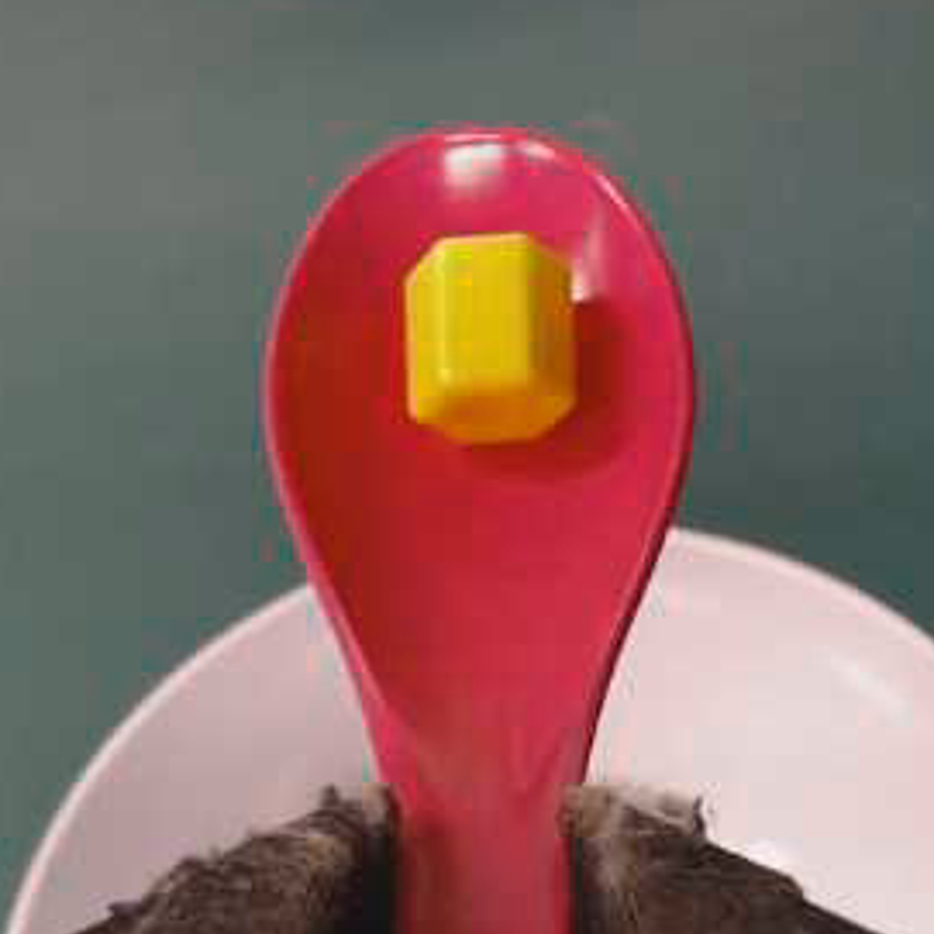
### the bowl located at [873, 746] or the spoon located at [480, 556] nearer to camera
Comparing how far the bowl located at [873, 746] and the spoon located at [480, 556] are from the camera, the nearer is the spoon.

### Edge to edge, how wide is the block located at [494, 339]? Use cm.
The block located at [494, 339] has a width of 1.1 centimetres.

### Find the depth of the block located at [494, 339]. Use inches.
From where the picture was taken, the block located at [494, 339] is about 5.8 inches away.

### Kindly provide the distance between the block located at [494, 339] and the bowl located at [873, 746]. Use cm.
The real-world distance between the block located at [494, 339] and the bowl located at [873, 746] is approximately 19.7 centimetres.

